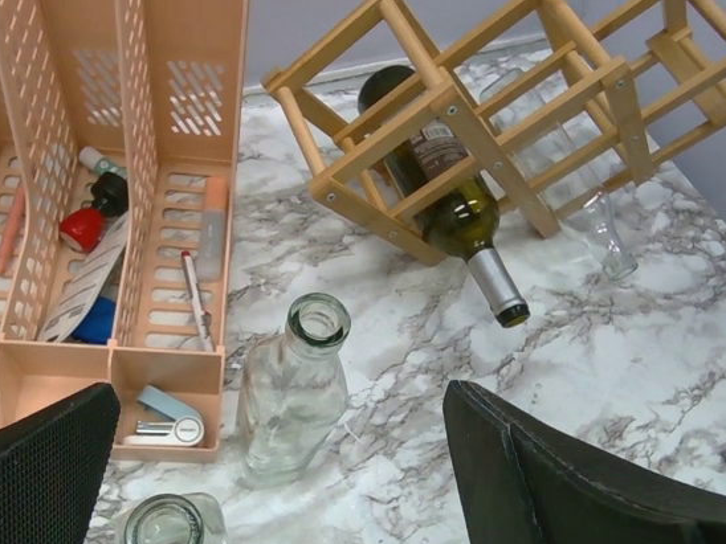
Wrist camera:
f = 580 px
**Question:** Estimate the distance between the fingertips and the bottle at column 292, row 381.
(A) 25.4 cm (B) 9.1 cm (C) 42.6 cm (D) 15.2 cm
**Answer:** (D)

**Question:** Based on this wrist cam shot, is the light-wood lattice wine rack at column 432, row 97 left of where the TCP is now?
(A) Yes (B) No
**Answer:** (B)

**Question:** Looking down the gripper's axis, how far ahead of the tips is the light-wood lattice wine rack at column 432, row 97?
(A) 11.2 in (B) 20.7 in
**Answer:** (A)

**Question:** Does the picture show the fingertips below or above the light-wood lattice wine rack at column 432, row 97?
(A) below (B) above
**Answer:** (A)

